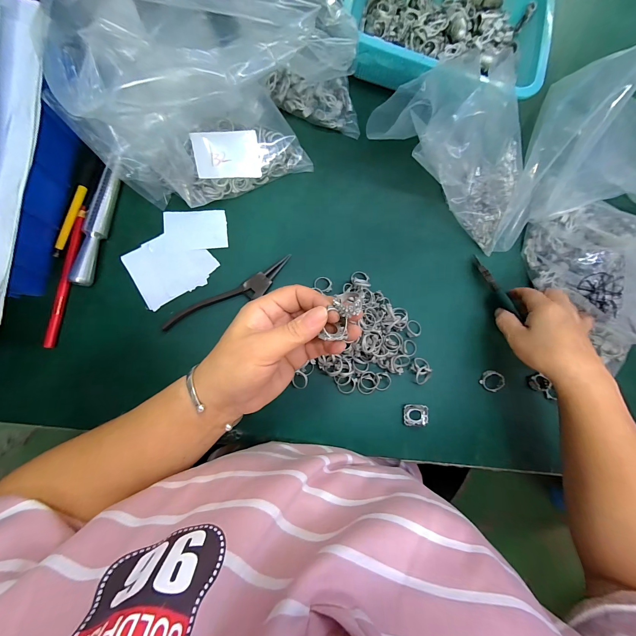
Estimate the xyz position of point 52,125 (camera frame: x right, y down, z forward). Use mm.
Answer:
(-290, -209, 307)

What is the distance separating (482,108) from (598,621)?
460 mm

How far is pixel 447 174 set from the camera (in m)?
0.349

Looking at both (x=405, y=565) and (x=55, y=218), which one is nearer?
(x=405, y=565)

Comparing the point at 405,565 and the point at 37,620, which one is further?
the point at 405,565

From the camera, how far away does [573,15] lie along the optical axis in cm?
52.8

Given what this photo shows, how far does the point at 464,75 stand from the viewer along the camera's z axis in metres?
0.281

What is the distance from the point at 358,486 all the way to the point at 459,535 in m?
0.077

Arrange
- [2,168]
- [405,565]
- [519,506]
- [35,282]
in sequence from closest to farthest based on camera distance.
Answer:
[405,565]
[2,168]
[35,282]
[519,506]

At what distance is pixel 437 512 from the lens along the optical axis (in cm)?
21.4

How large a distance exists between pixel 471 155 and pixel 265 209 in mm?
264

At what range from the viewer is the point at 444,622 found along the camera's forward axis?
156mm

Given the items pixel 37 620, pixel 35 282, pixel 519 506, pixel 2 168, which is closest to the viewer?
pixel 37 620

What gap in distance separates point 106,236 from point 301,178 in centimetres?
25.1

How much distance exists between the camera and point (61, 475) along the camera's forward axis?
0.195 metres

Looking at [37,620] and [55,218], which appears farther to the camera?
[55,218]

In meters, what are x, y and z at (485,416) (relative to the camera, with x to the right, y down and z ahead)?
(0.216, 0.128, 0.363)

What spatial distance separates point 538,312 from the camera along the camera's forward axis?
12.30 inches

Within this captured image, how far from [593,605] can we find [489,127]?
46.1 centimetres

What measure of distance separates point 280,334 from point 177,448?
0.380 feet

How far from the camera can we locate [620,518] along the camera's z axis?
23.9 cm

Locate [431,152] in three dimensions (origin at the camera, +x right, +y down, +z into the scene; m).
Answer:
(0.134, -0.197, 0.334)

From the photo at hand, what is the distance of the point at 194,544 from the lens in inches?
5.59
